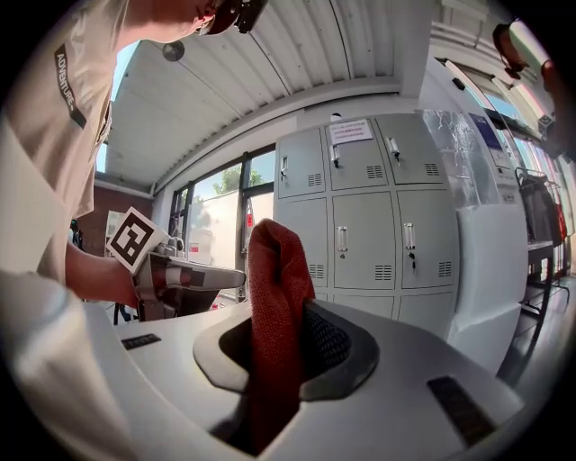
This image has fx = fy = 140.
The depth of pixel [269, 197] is 1737 mm.
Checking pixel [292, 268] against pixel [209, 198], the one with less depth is pixel [292, 268].
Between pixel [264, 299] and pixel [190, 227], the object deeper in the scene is pixel [190, 227].
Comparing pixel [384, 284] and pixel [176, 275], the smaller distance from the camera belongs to pixel [176, 275].
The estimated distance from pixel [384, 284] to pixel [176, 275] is 660 mm.
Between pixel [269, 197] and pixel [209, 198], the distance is 1401 mm.
